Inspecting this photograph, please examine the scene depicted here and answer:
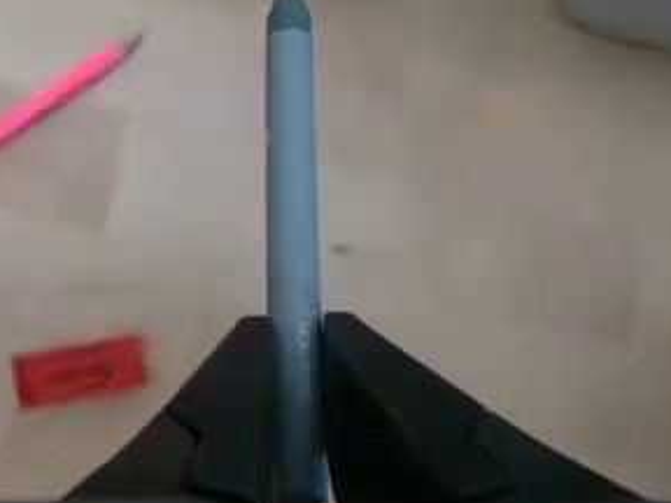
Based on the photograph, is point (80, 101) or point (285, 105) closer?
point (285, 105)

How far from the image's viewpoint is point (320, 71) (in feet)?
1.01

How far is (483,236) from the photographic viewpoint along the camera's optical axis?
0.32 meters

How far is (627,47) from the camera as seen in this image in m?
0.34

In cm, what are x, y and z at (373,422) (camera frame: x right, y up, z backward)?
(0.4, -1.7, -7.9)

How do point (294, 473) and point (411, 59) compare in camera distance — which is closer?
point (294, 473)

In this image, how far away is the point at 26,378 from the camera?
271mm

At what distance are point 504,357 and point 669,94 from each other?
0.449 feet

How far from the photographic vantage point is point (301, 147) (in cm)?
11.3

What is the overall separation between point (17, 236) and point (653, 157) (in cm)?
26.8

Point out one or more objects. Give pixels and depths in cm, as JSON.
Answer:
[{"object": "grey stick", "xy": [285, 192], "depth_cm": 11.1}]

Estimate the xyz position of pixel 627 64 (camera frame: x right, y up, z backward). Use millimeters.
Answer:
(124, 81, -343)

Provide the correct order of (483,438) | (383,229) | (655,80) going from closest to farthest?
(483,438) → (383,229) → (655,80)

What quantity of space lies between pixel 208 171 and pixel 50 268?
0.237 feet

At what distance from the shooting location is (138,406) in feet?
0.93

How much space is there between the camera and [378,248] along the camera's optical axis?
0.31 m

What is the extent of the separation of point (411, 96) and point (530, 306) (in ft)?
0.33

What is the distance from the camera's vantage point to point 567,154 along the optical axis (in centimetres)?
33.5
